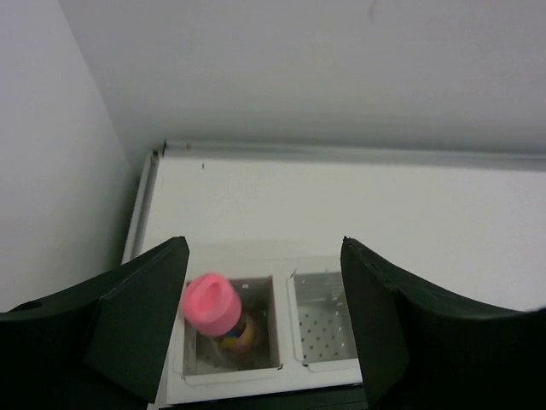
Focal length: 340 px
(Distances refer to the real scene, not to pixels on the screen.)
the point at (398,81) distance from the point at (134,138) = 44.4 cm
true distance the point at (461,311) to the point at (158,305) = 9.4 cm
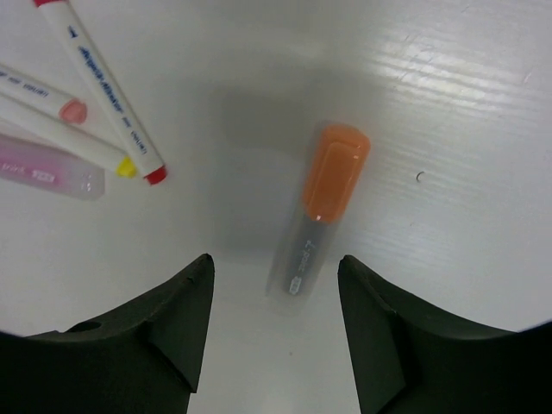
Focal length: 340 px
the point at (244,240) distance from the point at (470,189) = 12.3 cm
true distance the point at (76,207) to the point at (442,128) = 21.2 cm
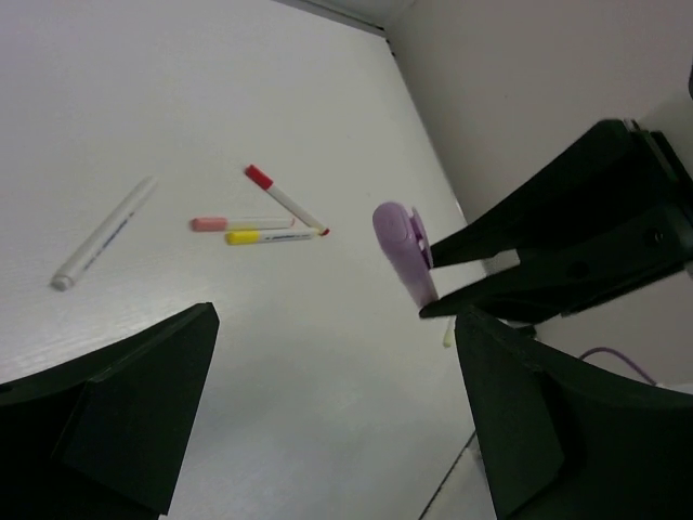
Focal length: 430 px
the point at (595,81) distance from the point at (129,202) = 77.9 cm
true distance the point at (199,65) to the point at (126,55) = 8.2 cm
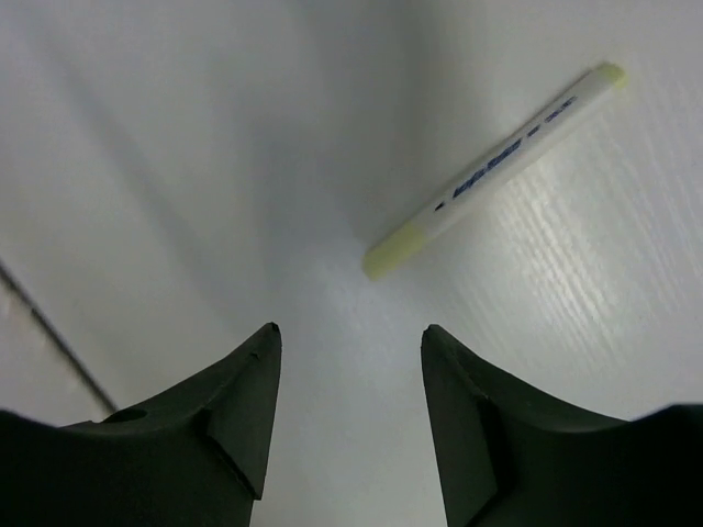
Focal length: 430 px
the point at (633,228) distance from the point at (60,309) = 29.6 cm
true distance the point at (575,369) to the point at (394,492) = 12.2 cm
